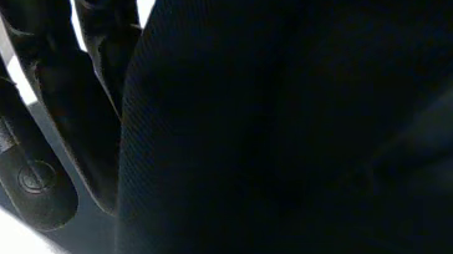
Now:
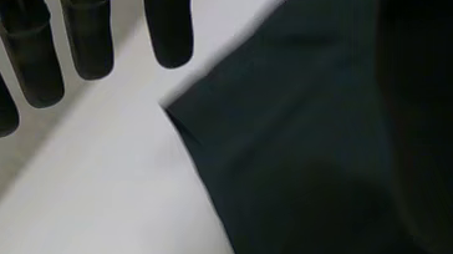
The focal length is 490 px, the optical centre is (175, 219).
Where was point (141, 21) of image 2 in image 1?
out of view
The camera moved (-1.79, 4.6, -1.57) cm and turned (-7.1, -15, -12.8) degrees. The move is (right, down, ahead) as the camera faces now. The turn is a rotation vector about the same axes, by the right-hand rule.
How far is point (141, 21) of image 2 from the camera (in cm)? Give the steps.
Same point in image 1: out of view, so can't triangulate
Depth by eye ≈ 65.9 cm
